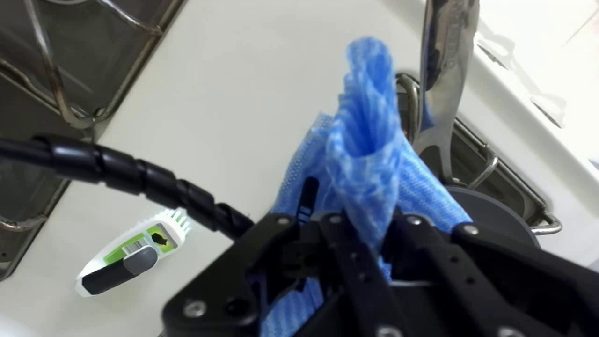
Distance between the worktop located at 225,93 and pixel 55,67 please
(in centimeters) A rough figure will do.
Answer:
around 13 cm
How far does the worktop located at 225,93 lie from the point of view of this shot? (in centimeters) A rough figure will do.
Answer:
around 30 cm
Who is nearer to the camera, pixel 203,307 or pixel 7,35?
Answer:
pixel 203,307
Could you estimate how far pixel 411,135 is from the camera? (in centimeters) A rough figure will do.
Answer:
around 32 cm
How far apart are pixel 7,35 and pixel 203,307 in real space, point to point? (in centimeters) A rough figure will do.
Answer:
around 34 cm
